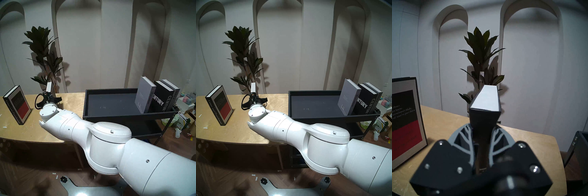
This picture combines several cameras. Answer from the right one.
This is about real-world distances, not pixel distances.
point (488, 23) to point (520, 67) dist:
0.77 m.
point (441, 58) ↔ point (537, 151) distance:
2.09 m.
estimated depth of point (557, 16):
1.07 m.
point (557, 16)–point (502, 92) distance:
1.39 m.
